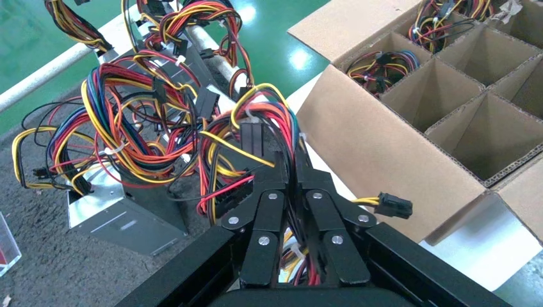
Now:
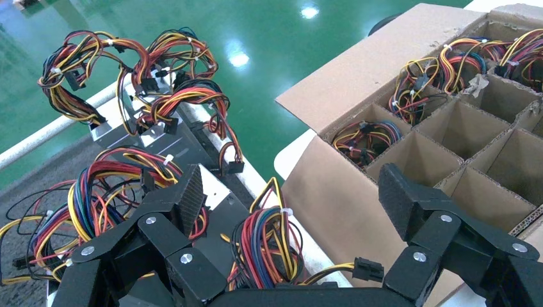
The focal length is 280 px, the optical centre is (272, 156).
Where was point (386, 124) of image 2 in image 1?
[404, 53]
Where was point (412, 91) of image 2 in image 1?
[435, 19]
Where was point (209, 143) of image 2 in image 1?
[219, 76]
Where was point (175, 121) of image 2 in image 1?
[185, 43]
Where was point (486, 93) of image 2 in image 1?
[518, 18]
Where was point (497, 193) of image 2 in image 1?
[517, 118]
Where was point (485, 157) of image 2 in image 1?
[510, 82]
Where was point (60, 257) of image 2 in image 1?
[76, 166]
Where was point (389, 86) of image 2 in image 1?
[410, 14]
